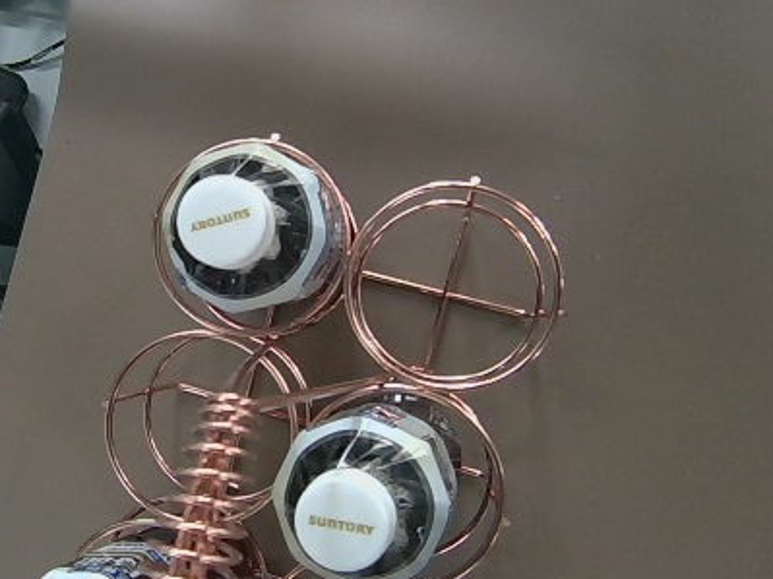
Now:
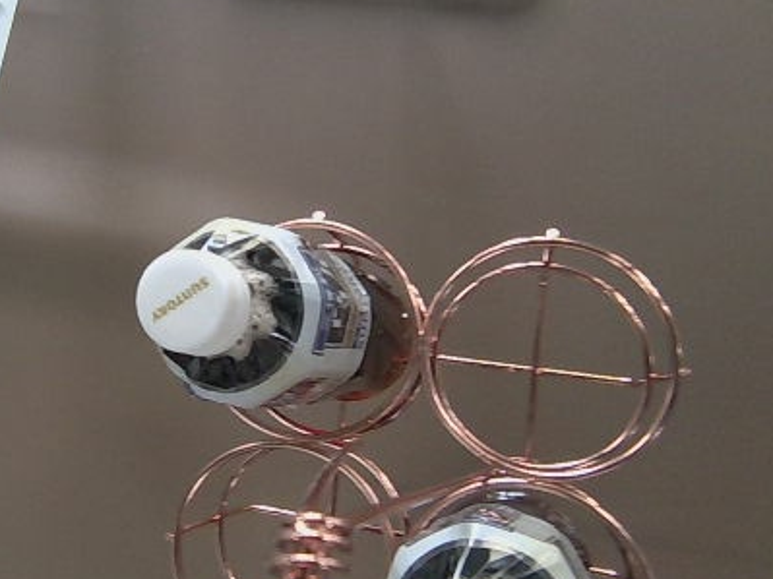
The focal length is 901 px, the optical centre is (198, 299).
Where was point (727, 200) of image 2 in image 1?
out of view
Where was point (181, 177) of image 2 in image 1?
out of view
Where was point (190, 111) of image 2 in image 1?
out of view
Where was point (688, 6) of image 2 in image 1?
out of view
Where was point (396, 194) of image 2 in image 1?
[621, 2]
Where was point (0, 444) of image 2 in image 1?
[121, 293]
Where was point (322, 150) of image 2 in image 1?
out of view
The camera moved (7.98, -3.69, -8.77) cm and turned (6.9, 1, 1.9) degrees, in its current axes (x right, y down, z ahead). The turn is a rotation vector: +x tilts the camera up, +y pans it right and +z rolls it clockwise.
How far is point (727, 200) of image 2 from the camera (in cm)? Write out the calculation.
In image 1: out of view, so can't triangulate
Depth by eye ≈ 52.7 cm
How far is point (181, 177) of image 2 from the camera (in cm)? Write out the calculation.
In image 1: out of view, so can't triangulate
Depth by eye ≈ 60.4 cm
